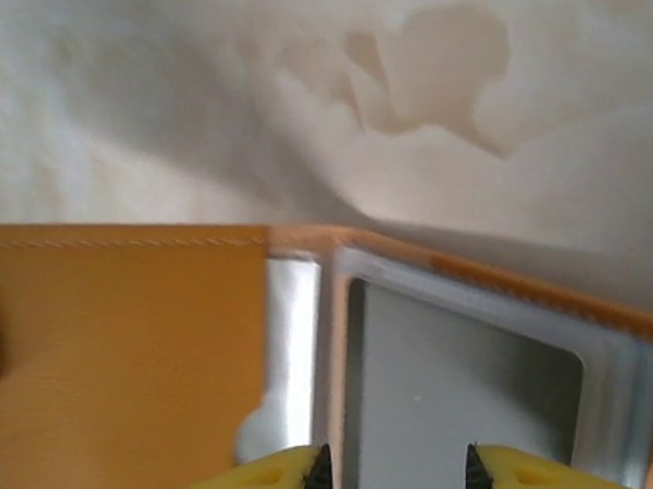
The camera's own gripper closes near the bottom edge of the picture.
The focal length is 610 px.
- TCP lateral offset to the grey card at pixel 443,378: Right: 0.9 cm.
- end effector approach offset of the grey card at pixel 443,378: 3.3 cm.
